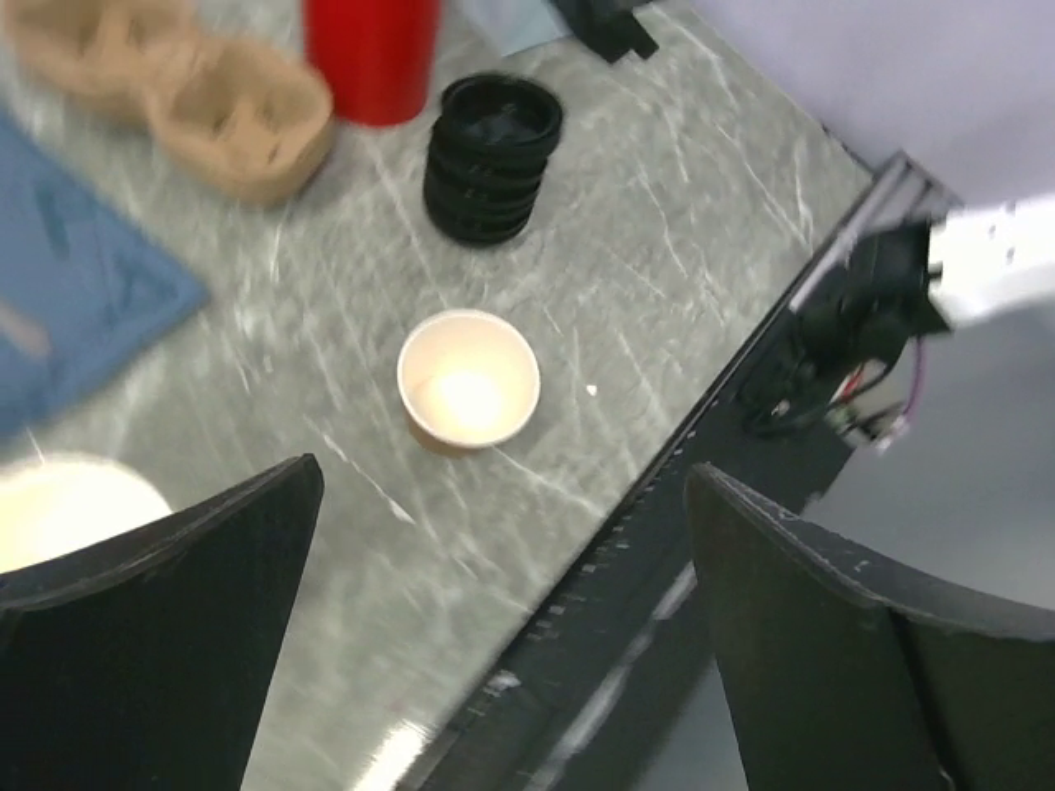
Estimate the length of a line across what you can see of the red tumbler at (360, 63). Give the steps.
Actual size ~ 9.1 cm
Endpoints: (312, 63), (431, 63)
Apparent size = 431 - 312 = 119 px
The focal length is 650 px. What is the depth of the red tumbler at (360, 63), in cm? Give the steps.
Depth = focal length * actual size / apparent size = 650 * 9.1 / 119 = 49.7 cm
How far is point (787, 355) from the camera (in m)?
0.566
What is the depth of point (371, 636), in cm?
42.1
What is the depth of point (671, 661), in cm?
46.3
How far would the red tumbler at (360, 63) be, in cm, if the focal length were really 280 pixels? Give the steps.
Depth = focal length * actual size / apparent size = 280 * 9.1 / 119 = 21.4 cm
